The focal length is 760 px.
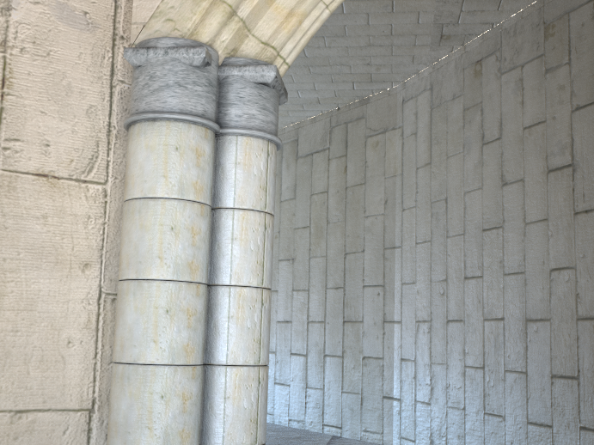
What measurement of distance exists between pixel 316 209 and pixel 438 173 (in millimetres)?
1974

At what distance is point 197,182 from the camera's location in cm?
220

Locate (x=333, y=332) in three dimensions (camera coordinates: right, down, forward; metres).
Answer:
(0.37, 1.10, 7.64)

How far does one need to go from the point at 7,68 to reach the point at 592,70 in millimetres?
3787

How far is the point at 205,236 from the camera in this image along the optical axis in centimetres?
222

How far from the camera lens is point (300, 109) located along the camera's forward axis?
26.6 feet

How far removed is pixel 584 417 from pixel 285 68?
128 inches

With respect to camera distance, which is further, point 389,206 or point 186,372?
point 389,206

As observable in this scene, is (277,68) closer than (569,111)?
Yes

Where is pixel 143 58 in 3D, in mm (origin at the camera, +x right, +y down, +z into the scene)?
(-450, -479, 2229)

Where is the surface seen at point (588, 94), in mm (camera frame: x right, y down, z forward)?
(1852, -817, 4827)

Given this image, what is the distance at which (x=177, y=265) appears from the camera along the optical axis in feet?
7.01

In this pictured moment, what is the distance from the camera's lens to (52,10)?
232 centimetres

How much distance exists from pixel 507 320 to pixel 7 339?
401 cm

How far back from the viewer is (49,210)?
2.25 m

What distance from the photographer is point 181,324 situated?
212 cm

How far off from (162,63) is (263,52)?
0.35m

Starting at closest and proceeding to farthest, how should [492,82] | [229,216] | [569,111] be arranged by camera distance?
[229,216] < [569,111] < [492,82]

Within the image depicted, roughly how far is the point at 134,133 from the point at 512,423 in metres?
3.96

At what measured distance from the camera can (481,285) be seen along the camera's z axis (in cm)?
572

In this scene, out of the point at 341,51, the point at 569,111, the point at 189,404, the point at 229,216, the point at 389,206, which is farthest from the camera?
the point at 389,206

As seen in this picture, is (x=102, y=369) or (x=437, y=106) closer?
(x=102, y=369)

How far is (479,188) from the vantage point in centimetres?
586
